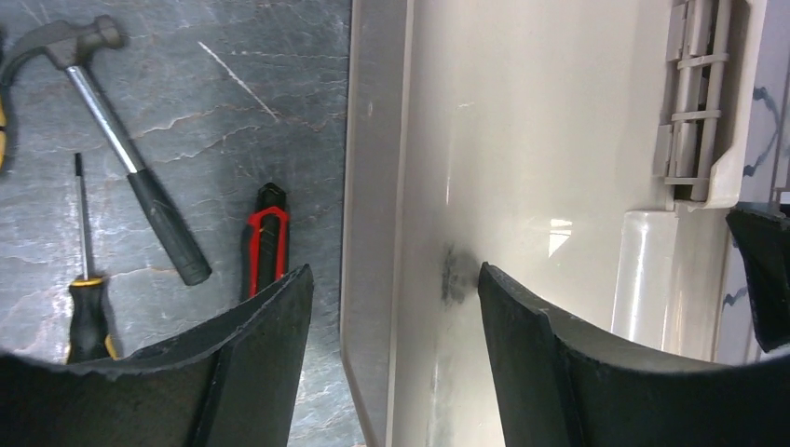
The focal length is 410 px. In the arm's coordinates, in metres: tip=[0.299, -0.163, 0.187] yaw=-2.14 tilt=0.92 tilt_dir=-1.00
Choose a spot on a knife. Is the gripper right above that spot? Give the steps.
Knife: at (267, 242)
Spot straight below the gripper: (392, 273)
Gap right in the image ≈ -0.014 m
Gap up in the image ≈ -0.003 m
Image right, in the arm's axes = (cos(yaw), sin(yaw)) = (cos(-2.14), sin(-2.14)) = (-0.539, -0.842)
Image up, in the arm's axes = (-sin(yaw), cos(yaw)) = (0.842, -0.539)
Move = gap right × image right + gap up × image up = -0.014 × (-0.539, -0.842) + (-0.003) × (0.842, -0.539) = (0.005, 0.013) m
Target = tip + move = (0.299, -0.163) + (0.005, 0.013) = (0.304, -0.150) m
Length of the move = √(0.005² + 0.013²) = 0.014 m
Lined up (within 0.02 m)? 0.014 < 0.02, so yes
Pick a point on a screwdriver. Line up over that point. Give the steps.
Screwdriver: at (88, 298)
Spot straight below the gripper: (392, 273)
Gap right in the image ≈ -0.118 m
Gap up in the image ≈ -0.031 m
Image right, in the arm's axes = (cos(yaw), sin(yaw)) = (cos(-2.14), sin(-2.14)) = (-0.539, -0.842)
Image up, in the arm's axes = (-sin(yaw), cos(yaw)) = (0.842, -0.539)
Move = gap right × image right + gap up × image up = -0.118 × (-0.539, -0.842) + (-0.031) × (0.842, -0.539) = (0.038, 0.116) m
Target = tip + move = (0.299, -0.163) + (0.038, 0.116) = (0.337, -0.047) m
Length of the move = √(0.038² + 0.116²) = 0.122 m
Lined up before moving (within 0.02 m)? 0.122 ≥ 0.02, so no
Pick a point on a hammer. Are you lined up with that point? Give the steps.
Hammer: at (159, 208)
Spot straight below the gripper: (392, 273)
Gap right in the image ≈ -0.079 m
Gap up in the image ≈ 0.022 m
Image right, in the arm's axes = (cos(yaw), sin(yaw)) = (cos(-2.14), sin(-2.14)) = (-0.539, -0.842)
Image up, in the arm's axes = (-sin(yaw), cos(yaw)) = (0.842, -0.539)
Move = gap right × image right + gap up × image up = -0.079 × (-0.539, -0.842) + 0.022 × (0.842, -0.539) = (0.061, 0.055) m
Target = tip + move = (0.299, -0.163) + (0.061, 0.055) = (0.360, -0.108) m
Length of the move = √(0.061² + 0.055²) = 0.082 m
Lined up (within 0.02 m)? 0.082 ≥ 0.02, so no
